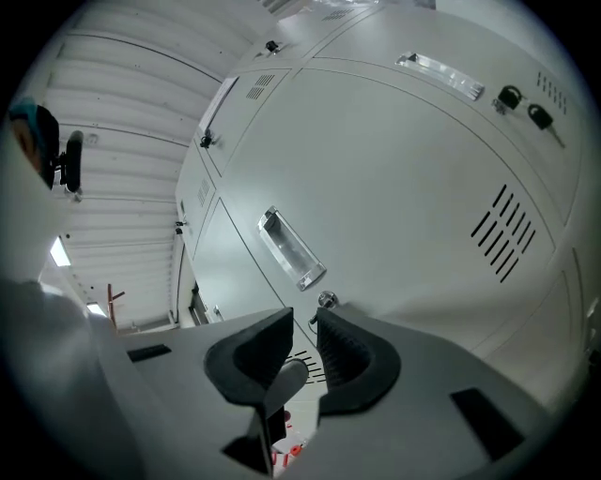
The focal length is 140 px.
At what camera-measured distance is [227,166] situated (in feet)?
0.825

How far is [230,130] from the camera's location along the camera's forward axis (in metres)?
0.253

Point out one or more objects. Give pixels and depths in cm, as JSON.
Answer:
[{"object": "locker door", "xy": [403, 187], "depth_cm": 10.4}, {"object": "recessed handle", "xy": [291, 248], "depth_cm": 16.9}]

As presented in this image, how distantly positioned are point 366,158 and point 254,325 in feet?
0.537

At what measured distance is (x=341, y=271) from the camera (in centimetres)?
13.8

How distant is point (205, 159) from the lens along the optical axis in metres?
0.325

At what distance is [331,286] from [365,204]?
0.088 m

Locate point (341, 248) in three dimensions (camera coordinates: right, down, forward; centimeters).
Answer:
(3.8, 0.9, 13.7)

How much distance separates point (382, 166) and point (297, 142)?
10.9 cm

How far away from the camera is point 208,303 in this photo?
0.333 meters

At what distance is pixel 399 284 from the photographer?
0.109m

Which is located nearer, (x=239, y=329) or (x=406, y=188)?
(x=239, y=329)

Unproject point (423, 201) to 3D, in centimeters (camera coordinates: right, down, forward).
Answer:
(10.2, -3.2, 9.6)

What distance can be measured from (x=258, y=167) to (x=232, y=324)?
0.208 m

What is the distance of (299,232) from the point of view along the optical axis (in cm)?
16.3

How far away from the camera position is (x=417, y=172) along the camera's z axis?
3.80 inches

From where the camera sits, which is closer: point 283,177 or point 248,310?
point 283,177
